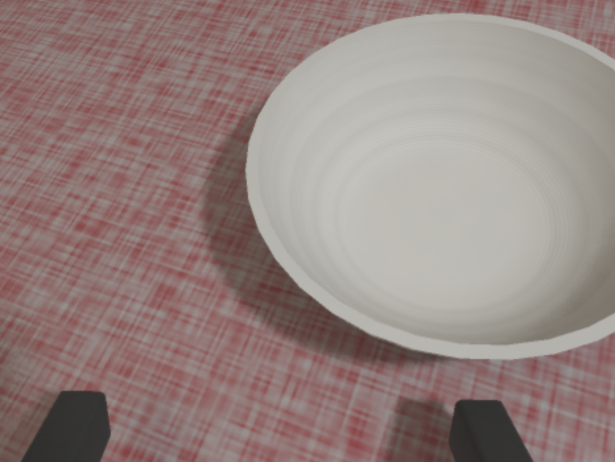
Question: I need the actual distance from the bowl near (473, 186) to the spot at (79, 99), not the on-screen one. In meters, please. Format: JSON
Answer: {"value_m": 0.136}

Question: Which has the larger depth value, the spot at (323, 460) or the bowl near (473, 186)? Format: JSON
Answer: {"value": "bowl near (473, 186)"}

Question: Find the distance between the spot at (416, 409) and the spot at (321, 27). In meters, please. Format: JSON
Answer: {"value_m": 0.142}

